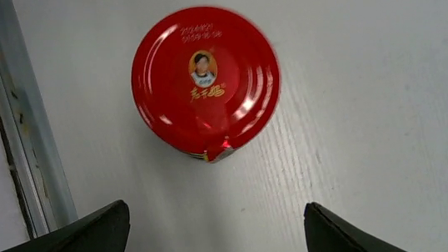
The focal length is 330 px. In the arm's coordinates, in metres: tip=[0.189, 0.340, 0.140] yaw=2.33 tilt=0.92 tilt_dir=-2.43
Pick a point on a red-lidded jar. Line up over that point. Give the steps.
Red-lidded jar: at (206, 73)
Where the gripper would land: (212, 196)
Error right in the picture ≈ -0.005 m
Error up in the picture ≈ 0.057 m
Picture right, in the arm's axes = (cos(yaw), sin(yaw)) = (cos(2.33), sin(2.33)) = (-0.688, 0.725)
Picture up, in the arm's axes = (-sin(yaw), cos(yaw)) = (-0.725, -0.688)
Move = error right · picture right + error up · picture up = -0.005 · (-0.688, 0.725) + 0.057 · (-0.725, -0.688) = (-0.038, -0.043) m
Goal = tip + move = (0.189, 0.340) + (-0.038, -0.043) = (0.151, 0.297) m
Length of the move = √((-0.038)² + (-0.043)²) = 0.057 m
Lined up to begin with (within 0.02 m)? 0.057 ≥ 0.02, so no
